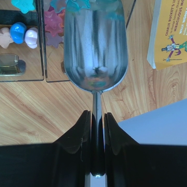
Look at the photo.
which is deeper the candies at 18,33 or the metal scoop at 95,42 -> The candies
